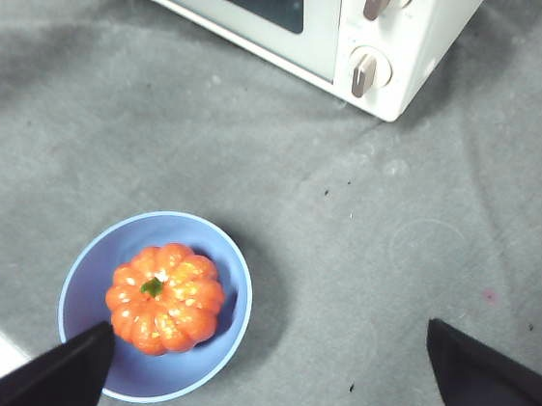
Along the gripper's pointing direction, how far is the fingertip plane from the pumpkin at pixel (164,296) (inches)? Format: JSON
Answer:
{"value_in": 6.3}
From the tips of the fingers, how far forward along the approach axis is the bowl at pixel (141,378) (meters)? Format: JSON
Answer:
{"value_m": 0.144}
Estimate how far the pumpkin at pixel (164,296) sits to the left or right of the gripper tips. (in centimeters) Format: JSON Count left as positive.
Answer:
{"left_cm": 7.4}
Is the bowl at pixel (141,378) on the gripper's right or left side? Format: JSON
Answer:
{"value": "left"}
